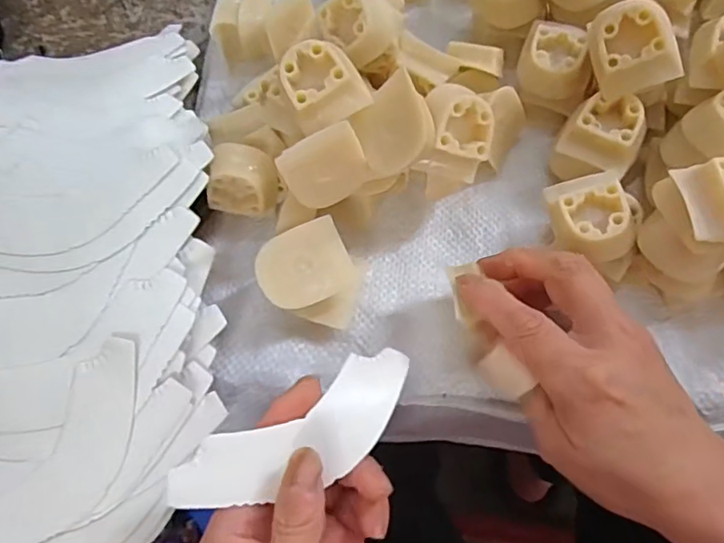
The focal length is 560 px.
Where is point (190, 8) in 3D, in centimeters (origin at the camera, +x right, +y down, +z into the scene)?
(-12.5, -19.2, 39.6)

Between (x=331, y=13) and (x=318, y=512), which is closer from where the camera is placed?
(x=318, y=512)

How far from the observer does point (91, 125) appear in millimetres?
310

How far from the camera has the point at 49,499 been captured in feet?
0.868

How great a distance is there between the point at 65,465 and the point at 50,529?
0.029 meters

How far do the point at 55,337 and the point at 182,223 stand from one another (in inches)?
3.18

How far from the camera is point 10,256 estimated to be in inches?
10.97

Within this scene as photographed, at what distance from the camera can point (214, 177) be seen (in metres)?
0.292

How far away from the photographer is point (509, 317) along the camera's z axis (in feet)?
0.800

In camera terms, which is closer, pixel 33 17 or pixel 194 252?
pixel 194 252

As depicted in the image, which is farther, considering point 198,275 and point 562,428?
point 198,275

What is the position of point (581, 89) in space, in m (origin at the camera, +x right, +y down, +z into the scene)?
(0.127, -0.106, 0.317)

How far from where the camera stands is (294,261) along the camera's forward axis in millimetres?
283

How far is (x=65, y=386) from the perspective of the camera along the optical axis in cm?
26.8

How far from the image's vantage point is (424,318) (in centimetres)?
30.6

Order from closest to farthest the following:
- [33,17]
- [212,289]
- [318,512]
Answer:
[318,512], [212,289], [33,17]

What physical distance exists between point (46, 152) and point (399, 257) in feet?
0.656

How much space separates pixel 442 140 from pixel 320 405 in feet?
0.448

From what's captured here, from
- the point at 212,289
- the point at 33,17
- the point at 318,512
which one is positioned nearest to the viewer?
the point at 318,512

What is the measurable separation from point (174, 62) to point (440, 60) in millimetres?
165

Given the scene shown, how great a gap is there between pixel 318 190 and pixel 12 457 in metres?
0.191

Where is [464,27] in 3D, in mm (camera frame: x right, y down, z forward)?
(70, -167, 371)

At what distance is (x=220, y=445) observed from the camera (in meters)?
0.237
